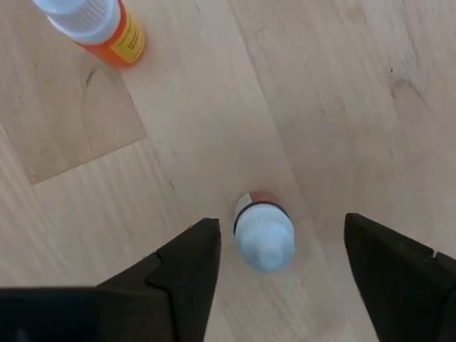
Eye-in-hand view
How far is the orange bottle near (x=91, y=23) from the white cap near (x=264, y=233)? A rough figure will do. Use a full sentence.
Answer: The distance of the orange bottle from the white cap is about 3 inches.
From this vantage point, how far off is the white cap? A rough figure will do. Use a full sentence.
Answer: Seen from the camera, the white cap lies at a depth of 3 inches.
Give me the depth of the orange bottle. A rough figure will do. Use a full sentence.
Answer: The distance from the camera to the orange bottle is 3 inches.
